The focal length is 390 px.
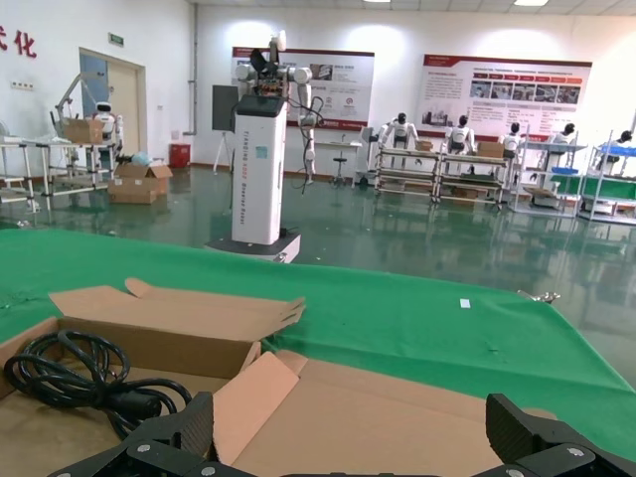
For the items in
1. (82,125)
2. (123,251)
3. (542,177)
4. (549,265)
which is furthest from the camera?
(542,177)

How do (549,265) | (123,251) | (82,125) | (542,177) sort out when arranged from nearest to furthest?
1. (123,251)
2. (549,265)
3. (82,125)
4. (542,177)

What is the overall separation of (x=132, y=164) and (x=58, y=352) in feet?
16.48

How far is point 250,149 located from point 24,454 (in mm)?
2296

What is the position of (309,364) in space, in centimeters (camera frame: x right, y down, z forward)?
(-1.3, 15.4, 48.5)

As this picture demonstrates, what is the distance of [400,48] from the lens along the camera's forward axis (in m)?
6.14

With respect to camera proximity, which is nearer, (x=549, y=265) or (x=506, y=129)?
(x=549, y=265)

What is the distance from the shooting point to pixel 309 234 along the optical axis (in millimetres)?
3950

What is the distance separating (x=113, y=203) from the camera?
4.64 meters

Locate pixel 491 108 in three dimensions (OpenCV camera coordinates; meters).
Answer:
(2.690, -2.076, 6.075)

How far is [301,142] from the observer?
627.4cm

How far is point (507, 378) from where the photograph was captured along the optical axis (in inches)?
19.21

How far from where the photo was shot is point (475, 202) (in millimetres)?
5968

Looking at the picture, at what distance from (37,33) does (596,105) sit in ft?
25.06

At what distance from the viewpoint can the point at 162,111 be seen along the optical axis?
6501mm

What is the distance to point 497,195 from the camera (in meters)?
5.86

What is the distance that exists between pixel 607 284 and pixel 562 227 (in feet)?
6.70

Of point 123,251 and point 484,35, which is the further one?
point 484,35

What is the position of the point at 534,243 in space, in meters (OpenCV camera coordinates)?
(2.301, 0.033, 4.159)

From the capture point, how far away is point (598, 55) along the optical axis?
5657 millimetres

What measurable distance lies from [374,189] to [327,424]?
20.236 feet

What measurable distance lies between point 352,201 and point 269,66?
10.490 ft
